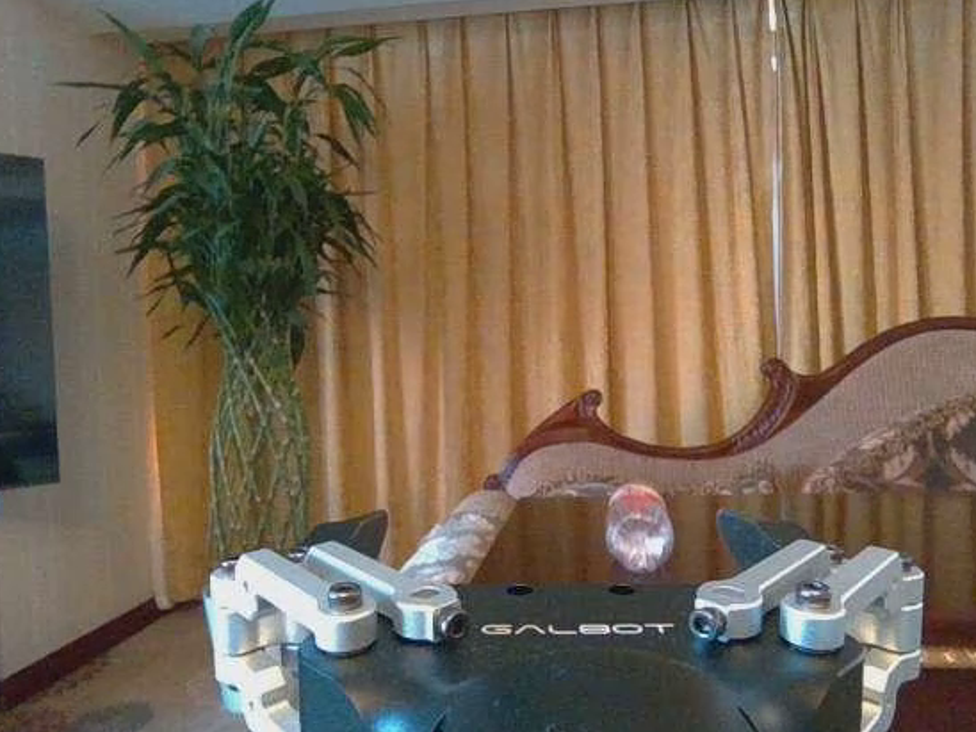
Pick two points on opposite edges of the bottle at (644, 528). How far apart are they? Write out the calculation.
Physical size ≈ 6.2 cm
Edge pixels: (606, 528), (672, 528)
Apparent size = 672 − 606 = 66 px
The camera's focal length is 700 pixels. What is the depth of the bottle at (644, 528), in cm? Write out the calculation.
Depth = focal length × physical size / apparent size = 700 × 6.2 / 66 = 65.8 cm
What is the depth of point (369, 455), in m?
2.763
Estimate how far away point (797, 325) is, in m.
2.592
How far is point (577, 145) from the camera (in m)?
2.691
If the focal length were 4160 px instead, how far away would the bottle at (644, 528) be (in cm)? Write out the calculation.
Depth = focal length × physical size / apparent size = 4160 × 6.2 / 66 = 390.8 cm
